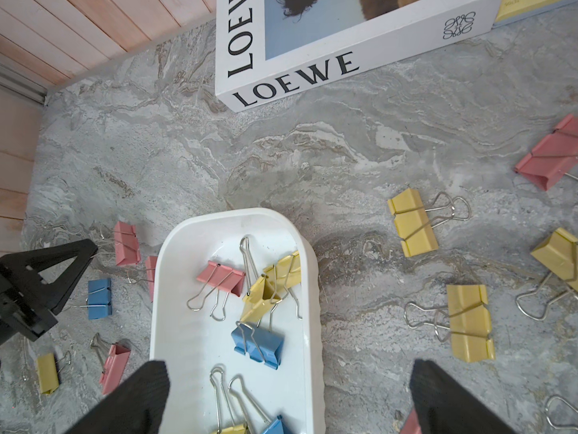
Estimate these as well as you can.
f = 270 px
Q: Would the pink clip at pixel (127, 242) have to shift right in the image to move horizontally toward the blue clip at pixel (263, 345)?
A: Yes.
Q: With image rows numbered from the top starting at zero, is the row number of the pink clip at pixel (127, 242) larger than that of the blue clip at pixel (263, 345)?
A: No.
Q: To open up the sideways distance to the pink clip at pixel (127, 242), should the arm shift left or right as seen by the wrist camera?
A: Right.
